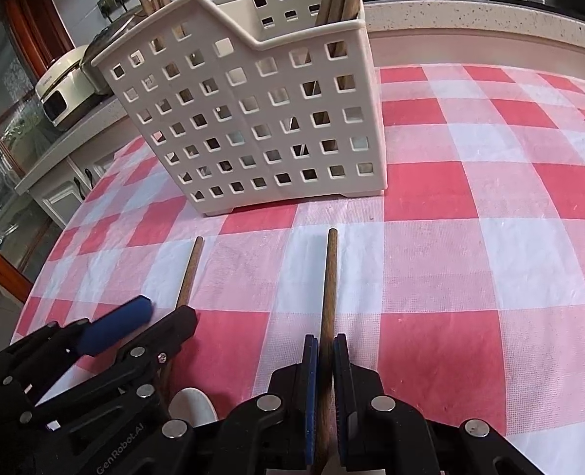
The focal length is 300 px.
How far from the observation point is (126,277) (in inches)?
8.63

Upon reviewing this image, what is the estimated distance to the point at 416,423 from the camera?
0.202 feet

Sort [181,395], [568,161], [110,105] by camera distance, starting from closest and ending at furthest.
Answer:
[181,395], [568,161], [110,105]

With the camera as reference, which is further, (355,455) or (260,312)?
(260,312)

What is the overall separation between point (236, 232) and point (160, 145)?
0.080 meters

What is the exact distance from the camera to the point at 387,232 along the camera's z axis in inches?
6.33

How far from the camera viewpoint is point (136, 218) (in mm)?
280

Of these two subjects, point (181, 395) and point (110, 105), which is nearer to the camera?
point (181, 395)

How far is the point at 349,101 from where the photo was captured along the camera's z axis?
0.136 meters

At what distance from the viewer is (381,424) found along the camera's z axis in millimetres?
66

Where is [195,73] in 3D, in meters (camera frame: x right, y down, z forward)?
(-0.052, -0.087, 0.136)

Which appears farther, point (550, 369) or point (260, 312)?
point (260, 312)

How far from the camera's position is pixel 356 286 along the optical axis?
14.5 cm

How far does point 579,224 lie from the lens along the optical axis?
0.117 meters

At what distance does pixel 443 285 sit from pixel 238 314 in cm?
10.7

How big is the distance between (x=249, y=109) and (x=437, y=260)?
0.125 metres

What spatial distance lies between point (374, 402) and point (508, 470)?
43 mm

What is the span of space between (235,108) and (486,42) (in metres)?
0.359

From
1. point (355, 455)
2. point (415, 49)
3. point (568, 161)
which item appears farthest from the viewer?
point (415, 49)

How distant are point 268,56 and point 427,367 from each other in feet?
0.512

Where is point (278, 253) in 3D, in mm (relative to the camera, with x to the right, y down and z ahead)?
(-8, 10, 177)

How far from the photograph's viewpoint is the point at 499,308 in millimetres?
110

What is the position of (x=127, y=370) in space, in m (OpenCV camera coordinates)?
(-0.068, 0.051, 0.100)
